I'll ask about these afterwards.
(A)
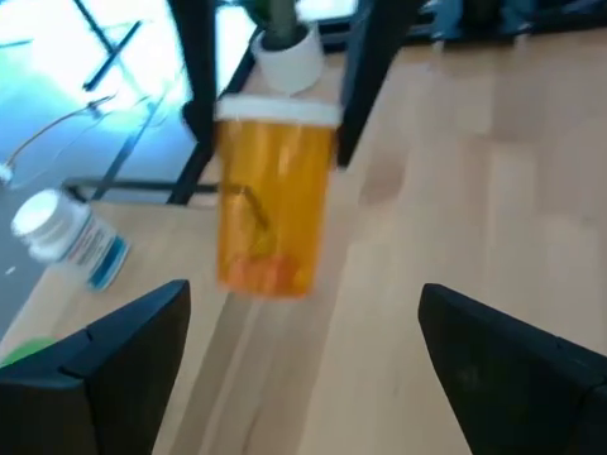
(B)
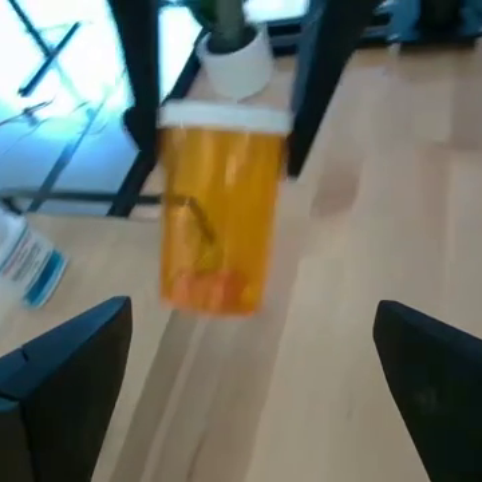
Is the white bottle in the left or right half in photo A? left
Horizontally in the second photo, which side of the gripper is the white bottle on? left
